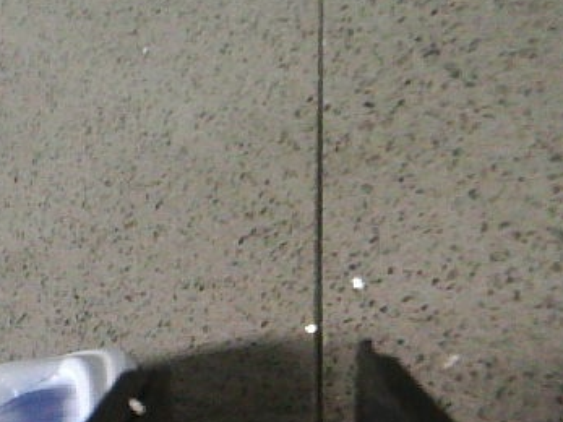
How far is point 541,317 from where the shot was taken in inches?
8.46

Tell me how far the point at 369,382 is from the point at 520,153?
0.146 metres

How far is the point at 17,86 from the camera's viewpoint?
0.431m

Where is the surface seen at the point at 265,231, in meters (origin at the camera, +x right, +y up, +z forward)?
(-0.006, -0.007, 0.284)

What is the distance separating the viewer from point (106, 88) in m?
0.378

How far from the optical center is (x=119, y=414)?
0.096 meters

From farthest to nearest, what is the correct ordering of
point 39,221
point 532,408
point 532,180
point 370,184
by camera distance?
point 39,221
point 370,184
point 532,180
point 532,408

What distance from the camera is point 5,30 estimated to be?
465 mm

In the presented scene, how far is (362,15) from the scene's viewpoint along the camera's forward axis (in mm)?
296

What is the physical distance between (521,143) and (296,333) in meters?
0.091

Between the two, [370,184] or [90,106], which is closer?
[370,184]

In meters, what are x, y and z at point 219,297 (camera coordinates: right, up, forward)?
(-0.022, -0.031, 0.284)

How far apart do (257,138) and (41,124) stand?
150mm

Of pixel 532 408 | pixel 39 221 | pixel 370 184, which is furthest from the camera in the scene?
pixel 39 221

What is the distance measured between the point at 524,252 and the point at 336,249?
0.203ft

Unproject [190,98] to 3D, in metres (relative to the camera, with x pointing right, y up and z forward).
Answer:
(-0.039, 0.048, 0.338)

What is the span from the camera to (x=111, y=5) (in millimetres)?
405

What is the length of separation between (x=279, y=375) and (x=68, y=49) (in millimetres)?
236

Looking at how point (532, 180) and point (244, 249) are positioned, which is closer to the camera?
point (532, 180)

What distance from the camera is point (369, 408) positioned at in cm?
10.3

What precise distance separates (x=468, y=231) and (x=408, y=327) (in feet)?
0.108

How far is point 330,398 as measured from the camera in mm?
242

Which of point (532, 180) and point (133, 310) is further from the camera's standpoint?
point (133, 310)
